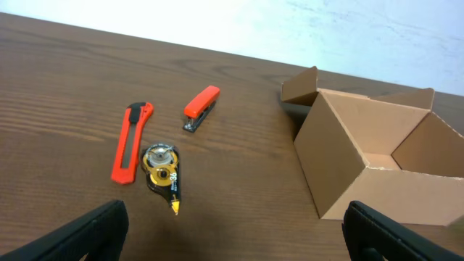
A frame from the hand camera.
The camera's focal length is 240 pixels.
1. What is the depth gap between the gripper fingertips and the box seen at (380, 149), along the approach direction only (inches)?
10.6 in from the fingertips.
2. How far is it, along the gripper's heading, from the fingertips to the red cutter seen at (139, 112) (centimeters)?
24.8 cm more.
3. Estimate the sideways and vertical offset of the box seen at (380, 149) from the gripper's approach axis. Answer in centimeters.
The sideways and vertical offset from the gripper's axis to the box seen at (380, 149) is 24.8 cm right and 12.9 cm down.
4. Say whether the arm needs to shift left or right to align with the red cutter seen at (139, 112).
Left, that's it.
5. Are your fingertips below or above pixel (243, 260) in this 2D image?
In the 2D image, the fingertips are above pixel (243, 260).
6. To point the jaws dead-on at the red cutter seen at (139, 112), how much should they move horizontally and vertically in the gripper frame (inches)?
The gripper should go 5.4 in left and 2.1 in down.
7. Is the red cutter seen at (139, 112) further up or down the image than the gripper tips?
The red cutter seen at (139, 112) is further up in the image.
